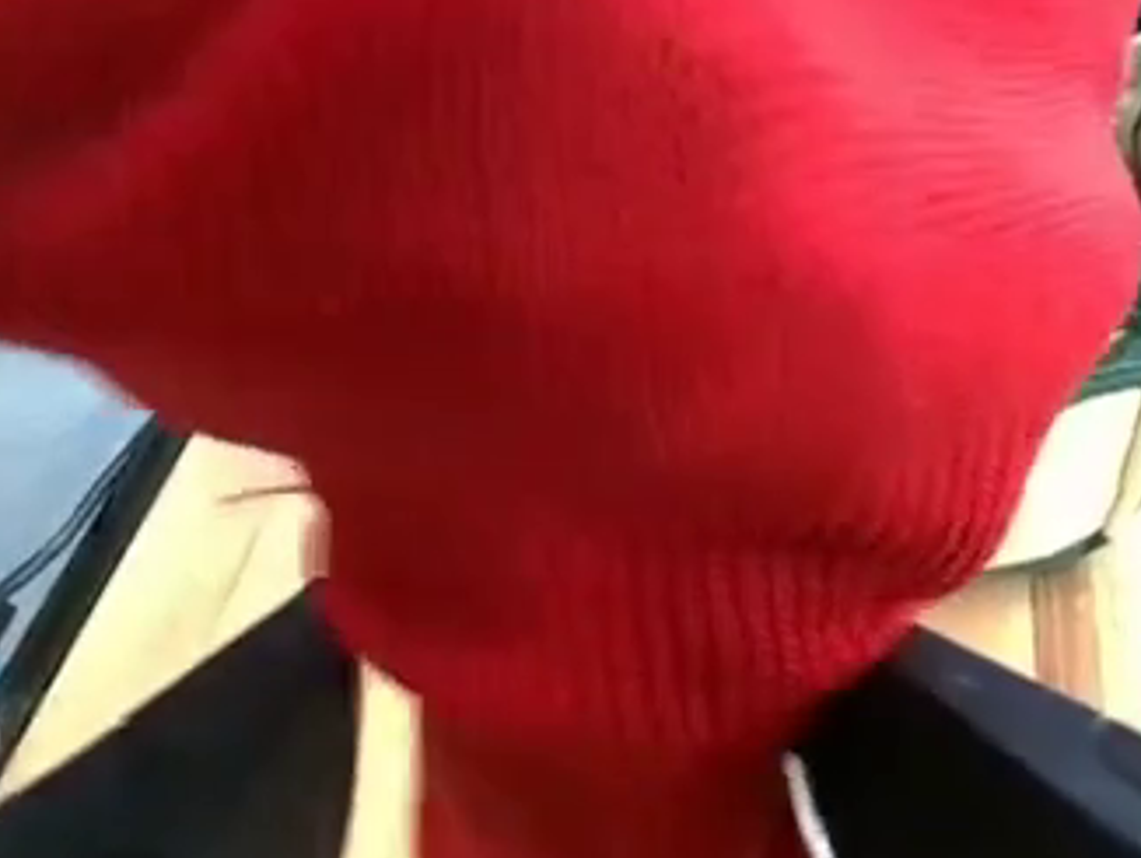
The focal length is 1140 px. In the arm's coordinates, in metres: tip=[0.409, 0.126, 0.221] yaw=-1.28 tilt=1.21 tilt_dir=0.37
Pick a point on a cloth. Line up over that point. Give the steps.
Cloth: pixel (537, 250)
Spot straight below the gripper: below the image
Offset right in the image ~ 0.003 m
Offset up in the image ~ -0.015 m (as if seen from straight overhead; perspective puts the point's pixel above the landing spot)
Image right, in the arm's axes = (cos(yaw), sin(yaw)) = (cos(-1.28), sin(-1.28)) = (0.287, -0.958)
Image up, in the arm's axes = (-sin(yaw), cos(yaw)) = (0.958, 0.287)
Move = offset right * image right + offset up * image up = 0.003 * (0.287, -0.958) + (-0.015) * (0.958, 0.287) = (-0.014, -0.007) m
Goal = tip + move = (0.409, 0.126) + (-0.014, -0.007) = (0.395, 0.119) m
Length of the move = sqrt((-0.014)**2 + (-0.007)**2) = 0.016 m
Lined up already (within 0.02 m)? 0.016 < 0.02, so yes
